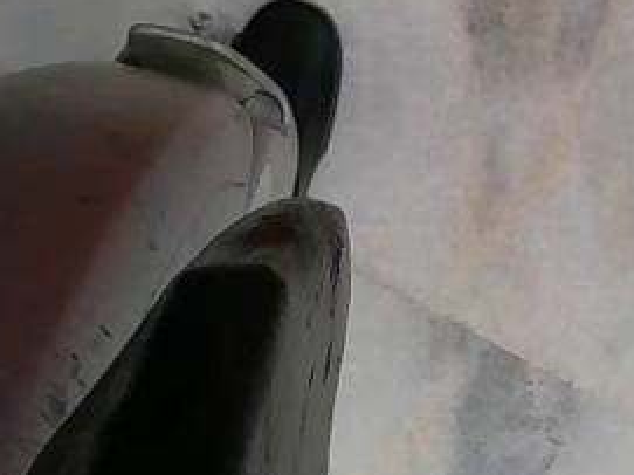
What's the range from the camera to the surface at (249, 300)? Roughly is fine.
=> ~74 mm.
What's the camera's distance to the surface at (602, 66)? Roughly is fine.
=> ~616 mm.
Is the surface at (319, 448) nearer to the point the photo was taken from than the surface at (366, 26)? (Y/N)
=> Y.
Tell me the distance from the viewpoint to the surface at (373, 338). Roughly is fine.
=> ~678 mm.
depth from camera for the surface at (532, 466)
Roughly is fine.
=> ~695 mm.
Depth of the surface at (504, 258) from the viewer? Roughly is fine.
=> ~656 mm.
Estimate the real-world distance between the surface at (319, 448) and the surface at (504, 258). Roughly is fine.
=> ~580 mm.
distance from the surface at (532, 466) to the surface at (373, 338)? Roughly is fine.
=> ~154 mm.
